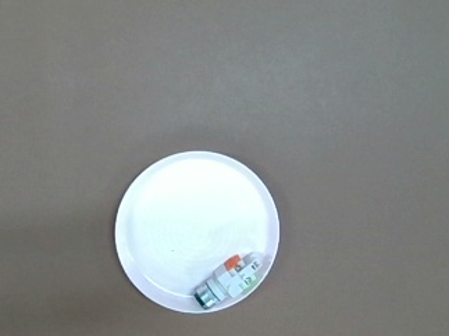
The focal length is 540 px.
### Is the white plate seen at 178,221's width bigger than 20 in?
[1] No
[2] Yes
1

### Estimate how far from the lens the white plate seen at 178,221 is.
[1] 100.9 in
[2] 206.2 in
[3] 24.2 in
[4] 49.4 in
3

